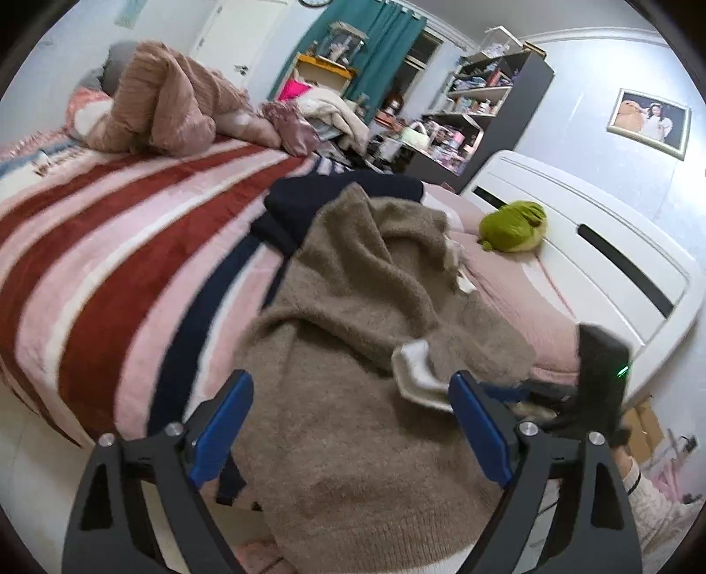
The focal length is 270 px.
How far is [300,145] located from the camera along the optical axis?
39.62 inches

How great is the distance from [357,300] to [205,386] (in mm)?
192

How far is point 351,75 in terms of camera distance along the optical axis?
2.13 m

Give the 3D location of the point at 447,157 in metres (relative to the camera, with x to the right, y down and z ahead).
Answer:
(0.756, -1.098, 1.819)

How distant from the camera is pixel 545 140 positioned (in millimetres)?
1129

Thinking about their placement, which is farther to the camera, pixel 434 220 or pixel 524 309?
pixel 524 309

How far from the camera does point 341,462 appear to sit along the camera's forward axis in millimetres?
184

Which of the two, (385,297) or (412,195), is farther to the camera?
(412,195)

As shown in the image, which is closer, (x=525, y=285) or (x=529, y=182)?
(x=525, y=285)

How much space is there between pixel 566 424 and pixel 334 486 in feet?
0.62

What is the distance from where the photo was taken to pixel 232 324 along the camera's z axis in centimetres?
24.7

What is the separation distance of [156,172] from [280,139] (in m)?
0.70

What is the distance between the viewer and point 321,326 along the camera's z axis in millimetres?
267

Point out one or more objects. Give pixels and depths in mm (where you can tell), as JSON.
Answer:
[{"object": "dark navy garment", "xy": [308, 198], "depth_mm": 416}, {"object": "striped blanket", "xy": [132, 230], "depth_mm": 259}, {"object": "white headboard", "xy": [618, 247]}, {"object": "pinkish-brown quilt", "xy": [167, 105], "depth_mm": 362}, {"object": "teal curtain", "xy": [375, 39]}, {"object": "bed", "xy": [521, 282], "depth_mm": 715}]

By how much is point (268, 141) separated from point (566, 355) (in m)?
1.22

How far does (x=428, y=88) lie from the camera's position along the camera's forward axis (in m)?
2.39

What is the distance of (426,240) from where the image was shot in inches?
14.76

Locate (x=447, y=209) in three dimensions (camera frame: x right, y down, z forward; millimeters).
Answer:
(425, -388, 1094)
